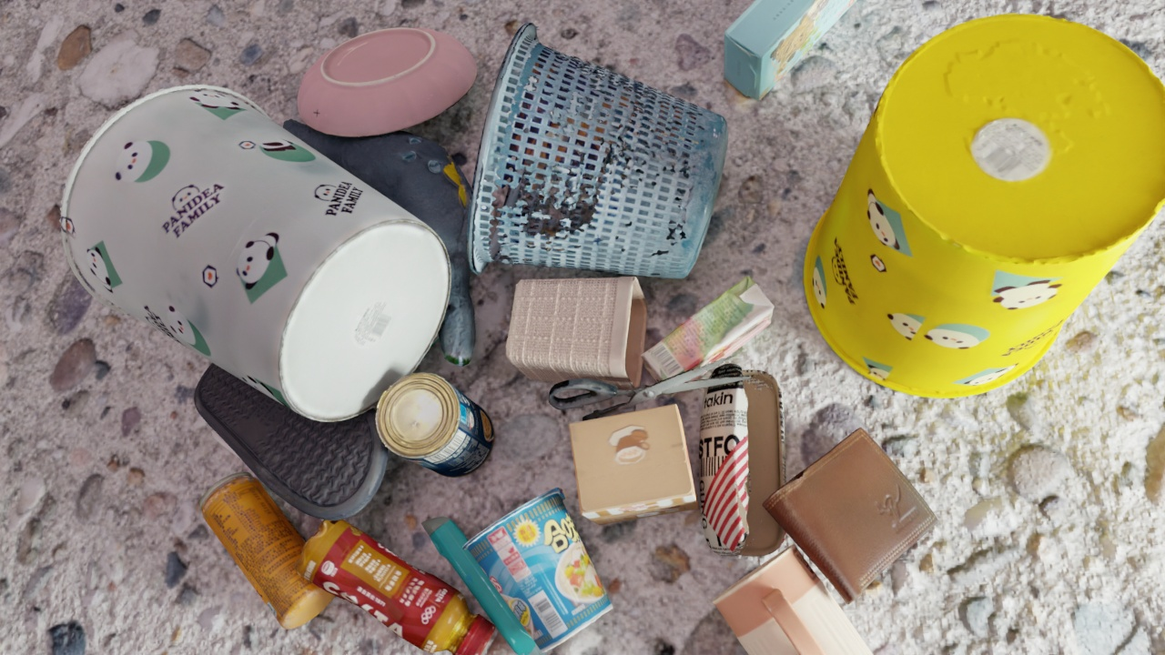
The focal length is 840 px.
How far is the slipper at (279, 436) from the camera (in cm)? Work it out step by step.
Opposite edges: (193, 399), (388, 457)
True span parallel to the image plane ≈ 19.3 cm
Span in pixels = √((388 − 193)² + (457 − 399)²) = 203 px
Distance = focal length × true span ÷ span in pixels = 840 × 19.3 ÷ 203 = 79.9 cm
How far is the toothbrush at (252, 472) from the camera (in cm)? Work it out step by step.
Opposite edges: (211, 430), (290, 501)
True span parallel to the image plane ≈ 10.3 cm
Span in pixels = √((290 − 211)² + (501 − 430)²) = 106 px
Distance = focal length × true span ÷ span in pixels = 840 × 10.3 ÷ 106 = 81.6 cm
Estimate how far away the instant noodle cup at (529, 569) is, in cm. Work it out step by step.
Opposite edges: (509, 513), (585, 628)
True span parallel to the image plane ≈ 11.6 cm
Span in pixels = √((585 − 509)² + (628 − 513)²) = 138 px
Distance = focal length × true span ÷ span in pixels = 840 × 11.6 ÷ 138 = 70.6 cm
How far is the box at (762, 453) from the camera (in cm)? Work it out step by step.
Opposite edges: (736, 364), (737, 555)
True span parallel to the image plane ≈ 16.6 cm
Span in pixels = √((737 − 736)² + (555 − 364)²) = 191 px
Distance = focal length × true span ÷ span in pixels = 840 × 16.6 ÷ 191 = 73.0 cm
